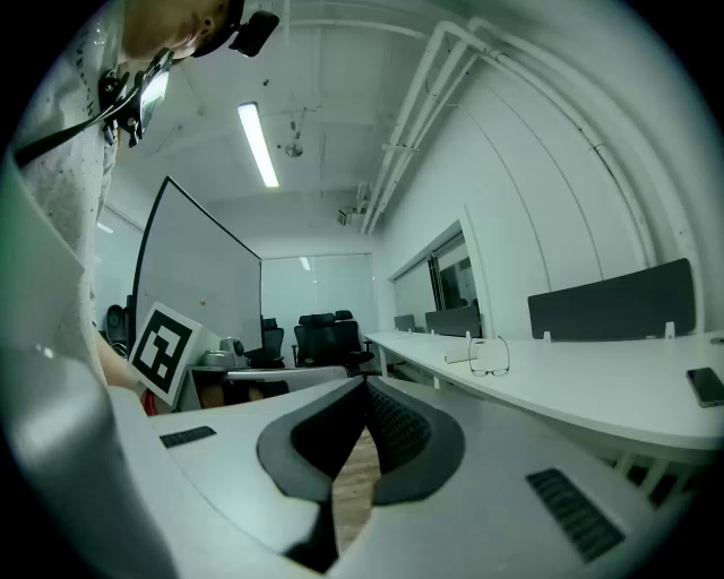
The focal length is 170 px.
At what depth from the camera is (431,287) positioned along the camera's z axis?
7.374 feet

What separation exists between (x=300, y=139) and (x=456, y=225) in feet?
8.599

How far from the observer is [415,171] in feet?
6.713

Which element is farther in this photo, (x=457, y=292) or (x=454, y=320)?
(x=457, y=292)

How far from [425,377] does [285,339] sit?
248.5 cm

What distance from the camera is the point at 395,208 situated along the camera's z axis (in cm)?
290.7

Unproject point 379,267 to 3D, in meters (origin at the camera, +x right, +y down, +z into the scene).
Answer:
(0.329, -0.496, 3.608)

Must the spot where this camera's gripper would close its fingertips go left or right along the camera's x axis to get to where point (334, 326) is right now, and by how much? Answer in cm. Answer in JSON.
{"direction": "left", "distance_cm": 42.6}

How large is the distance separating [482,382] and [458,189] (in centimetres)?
161.2

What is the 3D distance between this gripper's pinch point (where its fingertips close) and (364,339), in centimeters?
322.5

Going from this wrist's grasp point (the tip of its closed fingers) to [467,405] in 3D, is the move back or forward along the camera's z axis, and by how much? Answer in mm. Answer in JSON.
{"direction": "back", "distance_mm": 49}

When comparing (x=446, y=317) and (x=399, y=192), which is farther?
(x=399, y=192)

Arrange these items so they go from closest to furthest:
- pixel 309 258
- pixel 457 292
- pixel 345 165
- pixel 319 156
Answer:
pixel 457 292 < pixel 319 156 < pixel 345 165 < pixel 309 258

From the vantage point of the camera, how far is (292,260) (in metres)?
3.281

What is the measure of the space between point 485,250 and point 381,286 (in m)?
2.472

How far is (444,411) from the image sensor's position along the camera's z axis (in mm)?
58

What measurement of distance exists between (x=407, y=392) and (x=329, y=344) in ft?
7.805

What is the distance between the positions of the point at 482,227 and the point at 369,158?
97.26 inches

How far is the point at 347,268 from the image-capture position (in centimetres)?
348.0

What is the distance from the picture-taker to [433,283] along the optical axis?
7.266 ft

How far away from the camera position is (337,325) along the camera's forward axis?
2.466 m

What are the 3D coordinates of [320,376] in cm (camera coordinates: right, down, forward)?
(-3.6, 7.1, 13.1)

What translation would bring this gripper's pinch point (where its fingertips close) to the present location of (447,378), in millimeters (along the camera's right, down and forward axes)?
(371, 331, 551)

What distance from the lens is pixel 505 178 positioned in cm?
86.2

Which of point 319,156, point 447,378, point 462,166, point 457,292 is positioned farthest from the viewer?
point 319,156

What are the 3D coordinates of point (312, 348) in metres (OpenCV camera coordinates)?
(-0.694, 0.788, 2.196)

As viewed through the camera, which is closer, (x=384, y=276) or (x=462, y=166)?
(x=462, y=166)
